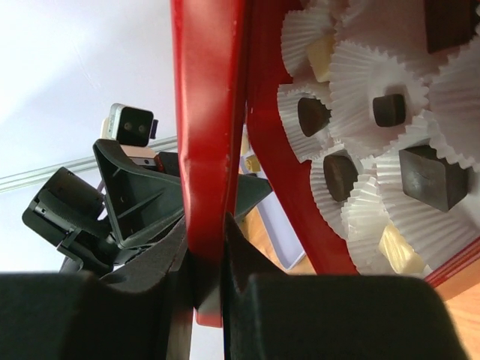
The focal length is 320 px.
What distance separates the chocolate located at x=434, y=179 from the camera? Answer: That's 0.15 m.
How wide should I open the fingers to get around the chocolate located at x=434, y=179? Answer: Around 0.03 m, I'd say.
